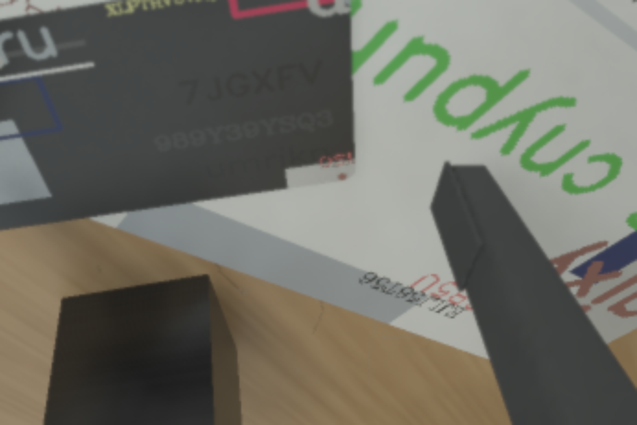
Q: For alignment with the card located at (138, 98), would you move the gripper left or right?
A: It's left for the card located at (138, 98).
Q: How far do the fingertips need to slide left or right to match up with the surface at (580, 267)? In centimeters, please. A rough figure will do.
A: My estimate is 10cm right.
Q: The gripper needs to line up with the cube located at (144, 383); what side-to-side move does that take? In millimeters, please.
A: 14mm left or so.
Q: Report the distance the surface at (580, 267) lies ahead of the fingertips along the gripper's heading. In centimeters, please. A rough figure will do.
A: Roughly 2cm.
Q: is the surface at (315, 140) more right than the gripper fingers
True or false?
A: true
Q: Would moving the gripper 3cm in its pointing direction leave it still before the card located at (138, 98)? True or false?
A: false
